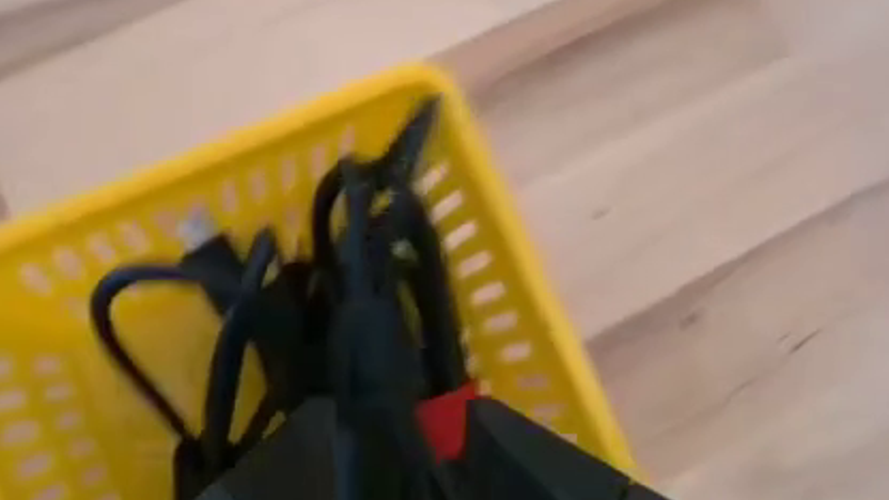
(1) Suppose the image is mirrored so that its left and right trade places. Is the yellow basket at <60, 443> then on the right or left side?
Solution: right
(2) If you stood in front of the camera facing into its lens, which hand would be on the side of the yellow basket at <60, 443>: right or left?
Solution: right
